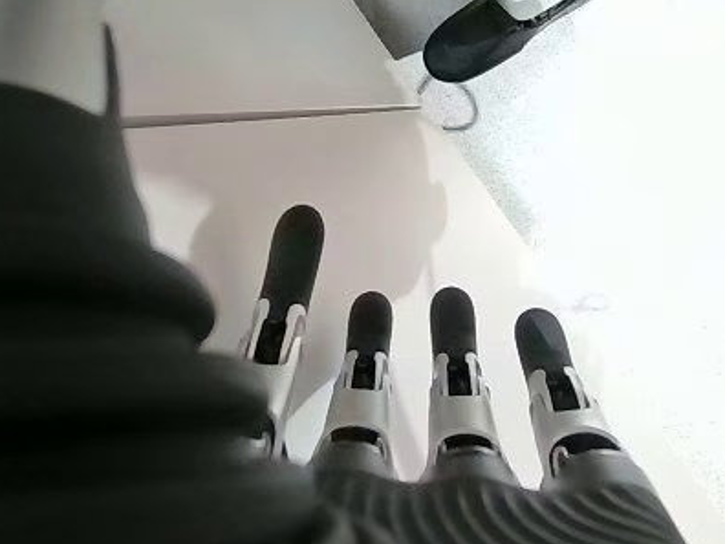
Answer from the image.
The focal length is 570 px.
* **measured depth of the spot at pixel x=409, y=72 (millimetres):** 558
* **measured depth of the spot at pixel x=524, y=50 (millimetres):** 535
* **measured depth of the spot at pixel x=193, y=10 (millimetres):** 215
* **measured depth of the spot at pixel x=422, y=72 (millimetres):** 557
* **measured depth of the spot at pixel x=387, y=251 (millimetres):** 234
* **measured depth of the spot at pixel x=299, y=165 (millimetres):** 212
